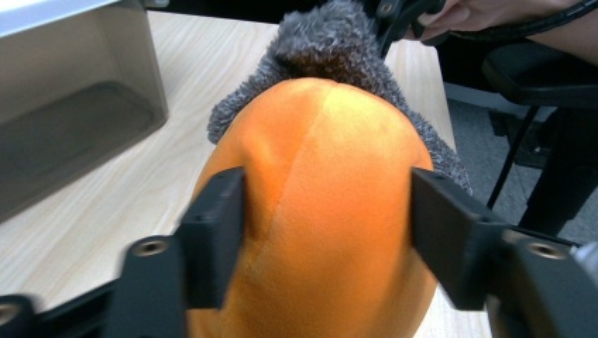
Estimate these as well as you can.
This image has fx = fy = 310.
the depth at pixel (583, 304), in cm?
5.0
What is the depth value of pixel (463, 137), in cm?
126.2
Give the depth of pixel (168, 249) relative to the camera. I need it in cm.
6.3
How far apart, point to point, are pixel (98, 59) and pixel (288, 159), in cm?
33.4
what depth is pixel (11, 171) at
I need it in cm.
25.1
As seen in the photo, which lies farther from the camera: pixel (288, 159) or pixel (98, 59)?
pixel (98, 59)
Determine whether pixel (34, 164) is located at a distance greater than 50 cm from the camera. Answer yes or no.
no
